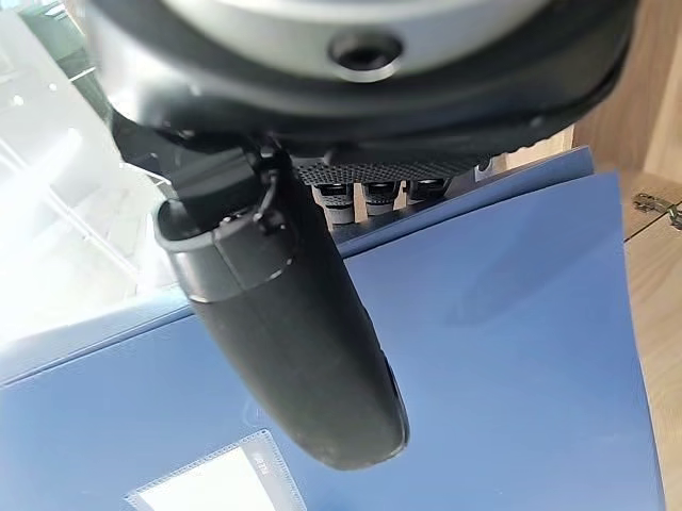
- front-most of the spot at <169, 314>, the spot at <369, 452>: The spot at <369, 452>.
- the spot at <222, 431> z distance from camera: 13.1 centimetres.
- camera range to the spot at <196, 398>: 12.6 centimetres.
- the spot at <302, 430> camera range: 8.0 centimetres.
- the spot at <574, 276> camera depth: 12.3 centimetres.
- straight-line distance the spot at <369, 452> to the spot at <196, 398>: 7.5 centimetres.
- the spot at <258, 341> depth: 6.8 centimetres.
